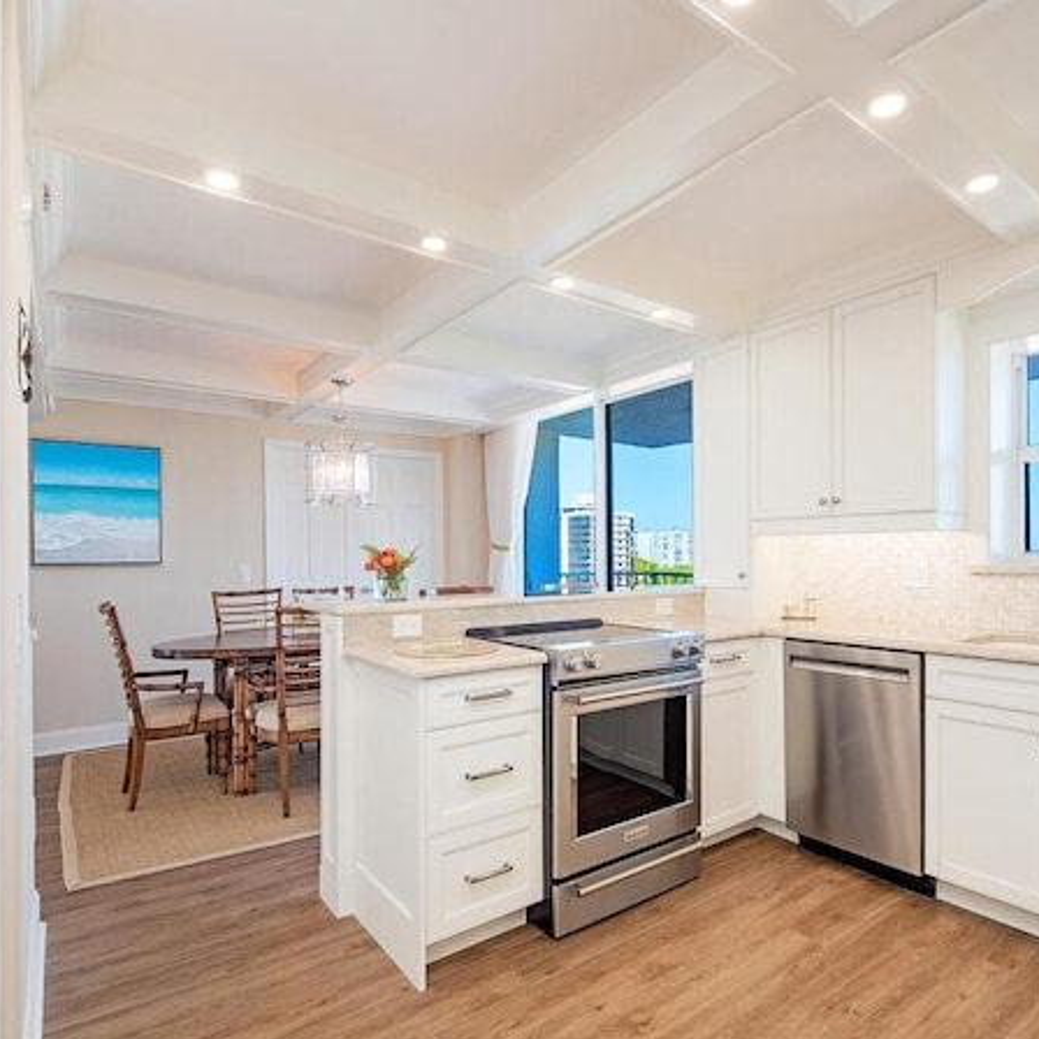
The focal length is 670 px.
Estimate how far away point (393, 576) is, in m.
3.13
